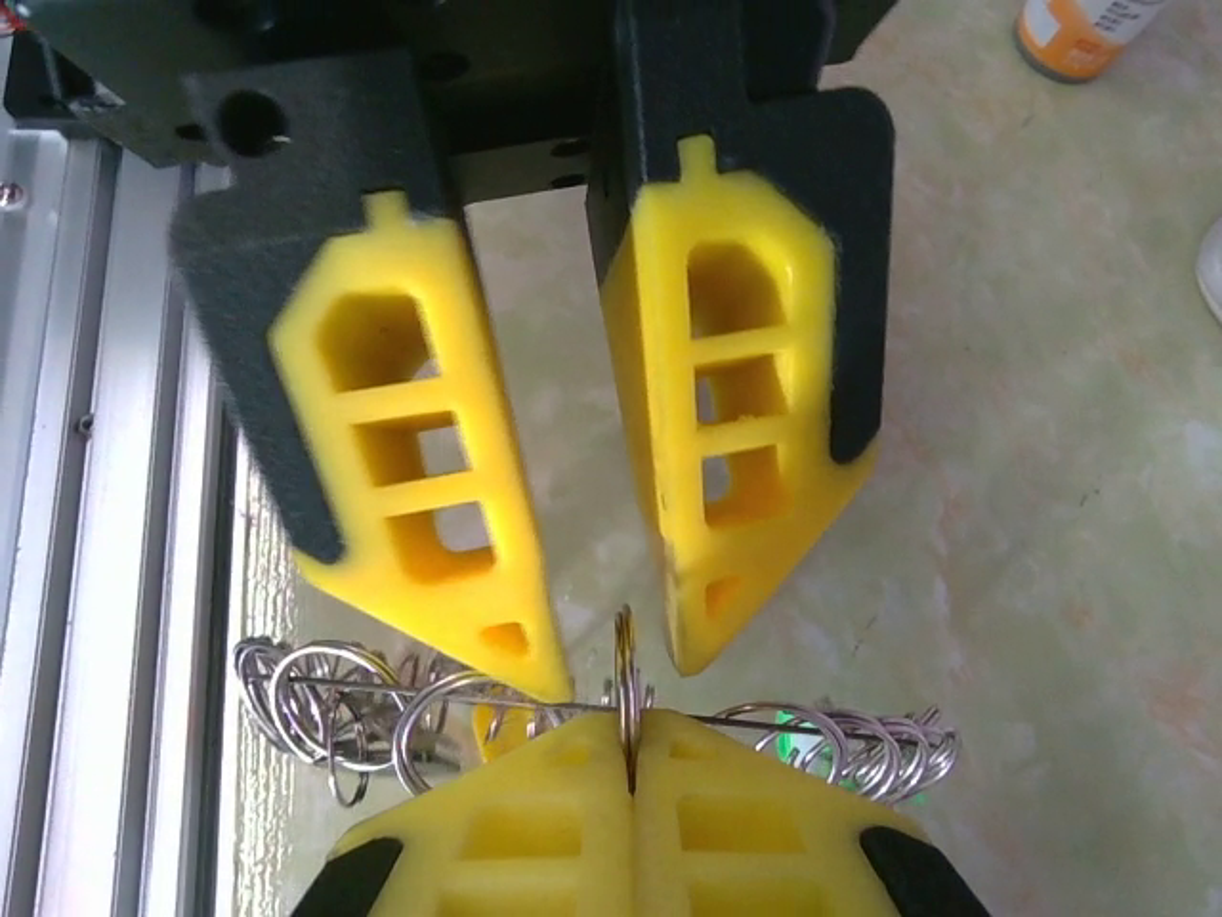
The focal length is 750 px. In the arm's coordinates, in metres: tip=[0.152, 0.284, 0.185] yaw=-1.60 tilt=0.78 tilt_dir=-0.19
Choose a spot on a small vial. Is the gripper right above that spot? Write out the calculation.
Small vial: pixel (1072, 39)
Where the gripper would land: (553, 730)
Gap right in the picture ≈ 0.242 m
Gap up in the picture ≈ 0.305 m
Picture right, in the arm's axes = (cos(yaw), sin(yaw)) = (cos(-1.60), sin(-1.60)) = (-0.029, -1.000)
Picture up, in the arm's axes = (-sin(yaw), cos(yaw)) = (1.000, -0.029)
Move = gap right · picture right + gap up · picture up = 0.242 · (-0.029, -1.000) + 0.305 · (1.000, -0.029) = (0.298, -0.251) m
Target = tip + move = (0.152, 0.284) + (0.298, -0.251) = (0.450, 0.033) m
Distance to move = √(0.298² + (-0.251)²) = 0.390 m
Lined up (within 0.02 m)? 0.390 ≥ 0.02, so no
